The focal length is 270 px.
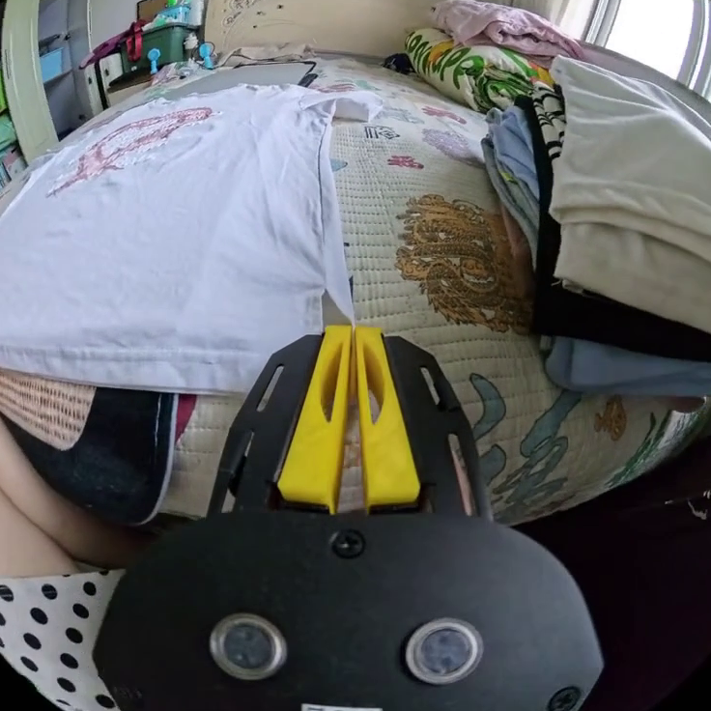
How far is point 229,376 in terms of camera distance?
13.0 cm

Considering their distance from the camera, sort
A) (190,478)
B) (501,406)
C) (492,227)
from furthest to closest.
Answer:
(492,227) > (501,406) > (190,478)

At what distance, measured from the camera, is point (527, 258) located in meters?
0.18

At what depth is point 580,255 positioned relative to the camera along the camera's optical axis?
10.0 cm

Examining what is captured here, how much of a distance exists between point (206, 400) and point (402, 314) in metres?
0.12

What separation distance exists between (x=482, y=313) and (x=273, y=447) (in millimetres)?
153

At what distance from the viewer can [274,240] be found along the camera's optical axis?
16.5 centimetres

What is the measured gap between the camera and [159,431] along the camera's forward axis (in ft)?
0.37

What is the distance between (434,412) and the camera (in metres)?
0.08

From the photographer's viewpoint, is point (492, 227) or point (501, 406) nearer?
point (501, 406)

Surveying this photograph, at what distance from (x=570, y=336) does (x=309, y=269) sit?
15.6 cm

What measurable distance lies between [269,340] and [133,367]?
0.08 metres

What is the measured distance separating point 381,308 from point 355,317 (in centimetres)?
1.7

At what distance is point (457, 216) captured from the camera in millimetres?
215

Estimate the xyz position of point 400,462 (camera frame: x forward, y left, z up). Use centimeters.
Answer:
(6.8, -1.2, -2.8)

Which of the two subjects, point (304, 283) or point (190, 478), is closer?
point (190, 478)

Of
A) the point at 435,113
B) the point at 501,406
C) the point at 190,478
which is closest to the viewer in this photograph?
the point at 190,478

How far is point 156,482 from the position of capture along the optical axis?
0.10 meters

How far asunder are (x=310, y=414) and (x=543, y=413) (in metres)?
0.15

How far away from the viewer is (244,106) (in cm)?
28.1

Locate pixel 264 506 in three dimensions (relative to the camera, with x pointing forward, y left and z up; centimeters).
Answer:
(5.9, 2.2, -3.6)

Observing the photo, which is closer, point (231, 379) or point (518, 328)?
point (231, 379)

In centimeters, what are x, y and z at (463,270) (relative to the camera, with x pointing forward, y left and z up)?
(18.4, -7.8, 6.1)
